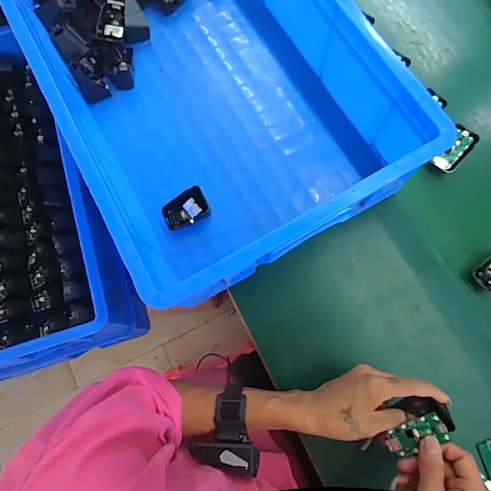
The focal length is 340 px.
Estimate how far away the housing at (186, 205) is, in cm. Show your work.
Edges: (164, 220), (205, 198)
Actual size ≈ 6.8 cm
Size in the image = sqrt((205 - 164)^2 + (220 - 198)^2) = 47 px
Distance from the camera = focal length * actual size / size in the image = 340 * 6.8 / 47 = 49.2 cm
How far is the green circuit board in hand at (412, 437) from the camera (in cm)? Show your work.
Edges: (386, 446), (445, 425)
Actual size ≈ 6.9 cm
Size in the image = sqrt((445 - 386)^2 + (446 - 425)^2) = 63 px
Distance from the camera = focal length * actual size / size in the image = 340 * 6.9 / 63 = 37.2 cm
